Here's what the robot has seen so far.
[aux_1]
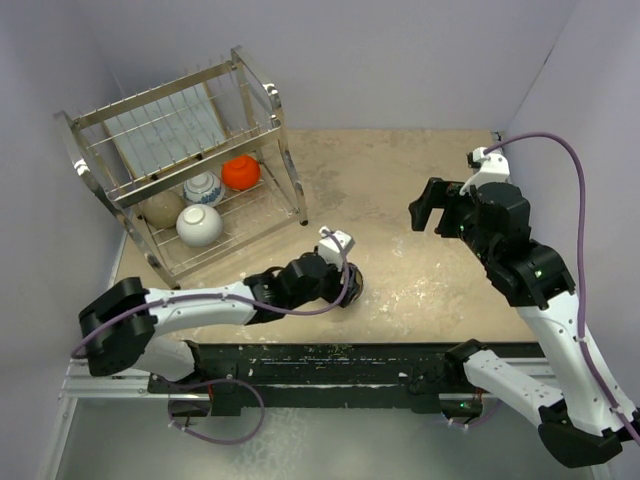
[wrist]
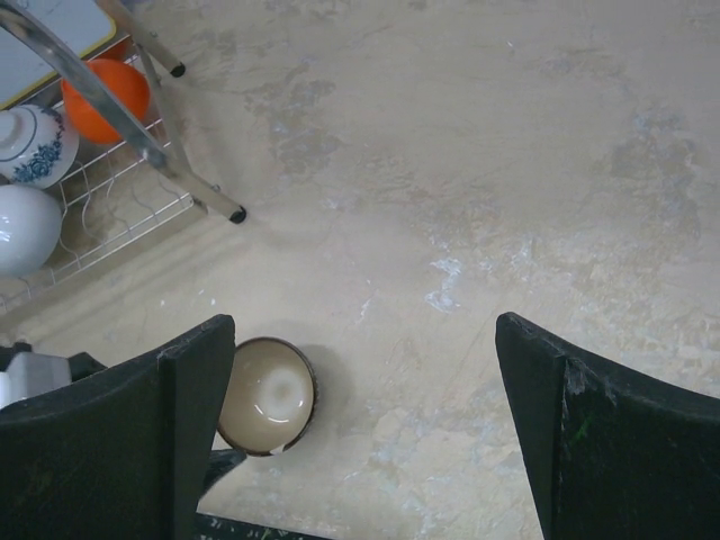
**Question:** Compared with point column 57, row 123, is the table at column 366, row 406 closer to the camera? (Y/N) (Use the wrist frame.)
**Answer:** Y.

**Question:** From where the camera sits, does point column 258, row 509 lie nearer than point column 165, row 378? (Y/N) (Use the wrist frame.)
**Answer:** N.

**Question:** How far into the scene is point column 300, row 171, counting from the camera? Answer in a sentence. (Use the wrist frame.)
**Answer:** From where the picture was taken, point column 300, row 171 is about 54.4cm away.

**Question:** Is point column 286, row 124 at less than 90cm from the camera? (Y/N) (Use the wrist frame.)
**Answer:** Y.

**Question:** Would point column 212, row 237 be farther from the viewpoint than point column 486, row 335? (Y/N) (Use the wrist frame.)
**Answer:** Y.

